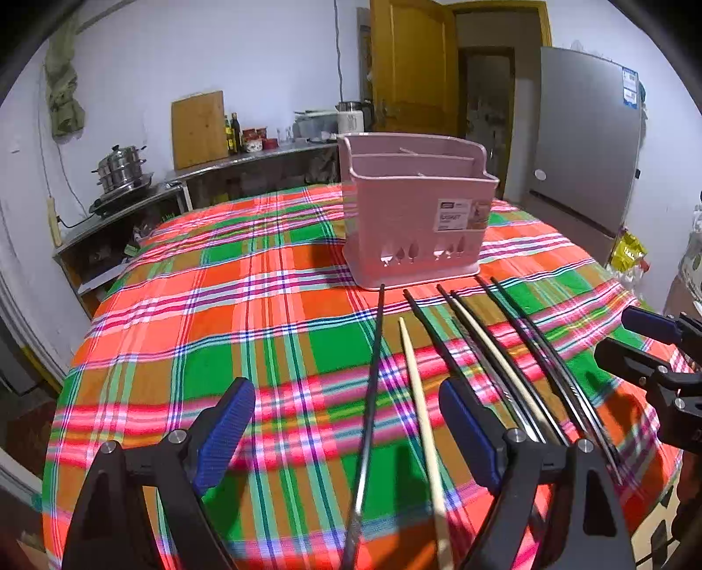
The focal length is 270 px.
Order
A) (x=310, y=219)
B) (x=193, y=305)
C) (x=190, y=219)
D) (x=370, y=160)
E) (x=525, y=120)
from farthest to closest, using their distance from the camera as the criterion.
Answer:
(x=525, y=120) > (x=190, y=219) > (x=310, y=219) > (x=193, y=305) > (x=370, y=160)

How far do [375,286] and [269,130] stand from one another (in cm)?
161.8

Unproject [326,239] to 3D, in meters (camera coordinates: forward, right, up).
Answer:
(0.330, -0.027, 0.084)

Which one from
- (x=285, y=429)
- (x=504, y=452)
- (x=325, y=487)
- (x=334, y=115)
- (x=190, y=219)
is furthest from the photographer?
(x=334, y=115)

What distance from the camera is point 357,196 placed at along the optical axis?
0.211 meters

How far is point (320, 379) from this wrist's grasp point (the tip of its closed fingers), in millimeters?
60

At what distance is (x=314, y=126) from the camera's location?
1.321 m

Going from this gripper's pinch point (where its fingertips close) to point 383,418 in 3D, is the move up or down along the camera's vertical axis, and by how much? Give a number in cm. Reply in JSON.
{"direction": "down", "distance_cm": 3.7}

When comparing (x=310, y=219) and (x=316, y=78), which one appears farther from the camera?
(x=316, y=78)

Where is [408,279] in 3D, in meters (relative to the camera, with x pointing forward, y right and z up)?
(0.264, 0.061, 0.027)

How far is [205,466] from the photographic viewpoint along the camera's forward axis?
0.197 feet

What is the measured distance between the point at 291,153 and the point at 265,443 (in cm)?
129.4

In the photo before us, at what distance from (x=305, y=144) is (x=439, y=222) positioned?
1370mm

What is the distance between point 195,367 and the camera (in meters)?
0.188

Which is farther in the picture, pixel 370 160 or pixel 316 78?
pixel 316 78

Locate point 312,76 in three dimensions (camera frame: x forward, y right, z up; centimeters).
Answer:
(125.9, -22.8, 149.4)

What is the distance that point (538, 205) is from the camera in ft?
3.136

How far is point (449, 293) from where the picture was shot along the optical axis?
253 mm

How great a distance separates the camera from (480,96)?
8.258 ft

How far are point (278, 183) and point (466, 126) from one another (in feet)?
9.264

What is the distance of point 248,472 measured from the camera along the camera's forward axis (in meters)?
0.130

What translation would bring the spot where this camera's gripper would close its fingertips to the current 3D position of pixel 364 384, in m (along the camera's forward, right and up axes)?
(0.050, 0.012, -0.019)

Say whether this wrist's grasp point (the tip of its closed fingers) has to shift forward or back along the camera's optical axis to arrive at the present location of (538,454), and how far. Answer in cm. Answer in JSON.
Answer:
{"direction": "back", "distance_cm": 7.5}

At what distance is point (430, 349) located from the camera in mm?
201

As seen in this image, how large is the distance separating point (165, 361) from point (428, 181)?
27.0cm

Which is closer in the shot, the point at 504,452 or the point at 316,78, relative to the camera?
the point at 504,452

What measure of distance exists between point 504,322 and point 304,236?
25.7cm
